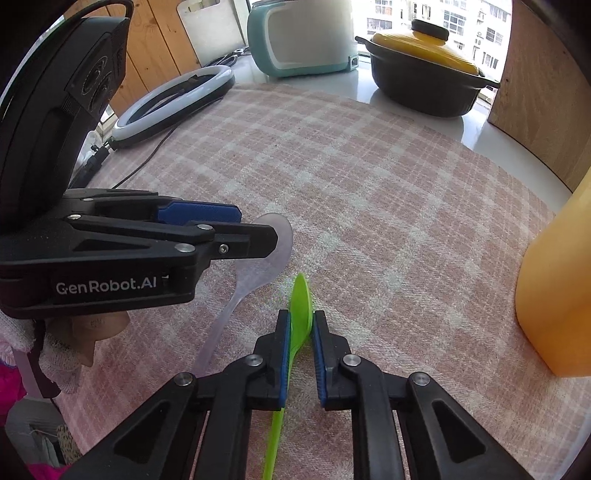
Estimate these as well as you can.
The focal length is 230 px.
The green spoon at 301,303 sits 119 mm from the camera.
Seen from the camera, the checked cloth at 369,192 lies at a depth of 160 mm.
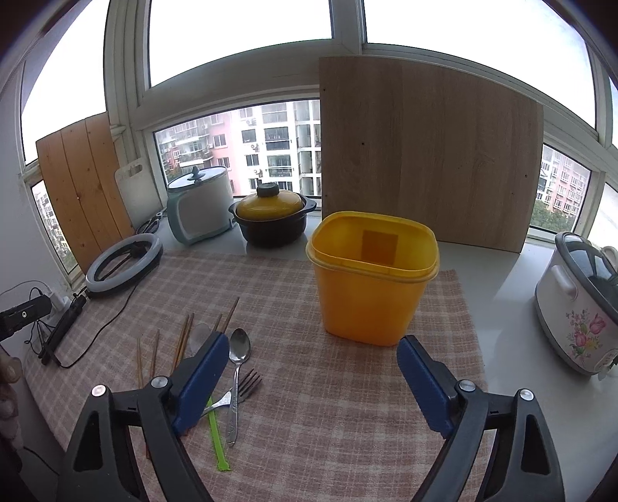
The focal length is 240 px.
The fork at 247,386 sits 265 mm from the camera.
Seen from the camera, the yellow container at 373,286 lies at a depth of 230 mm.
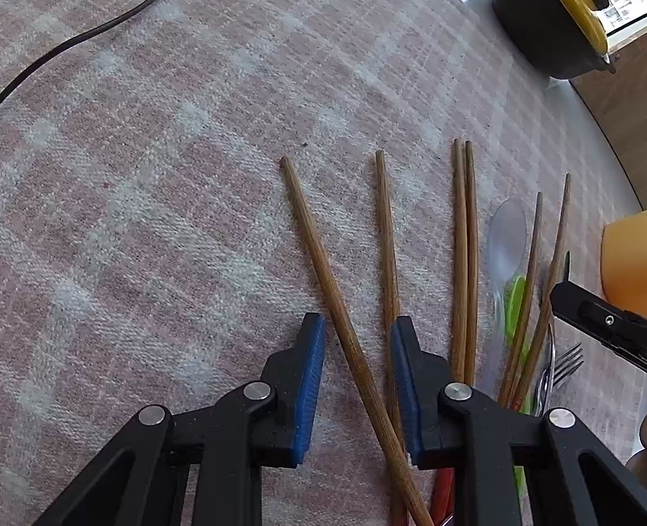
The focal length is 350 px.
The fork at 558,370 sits 196 mm from the camera.
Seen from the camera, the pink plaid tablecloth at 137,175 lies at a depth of 108 mm.
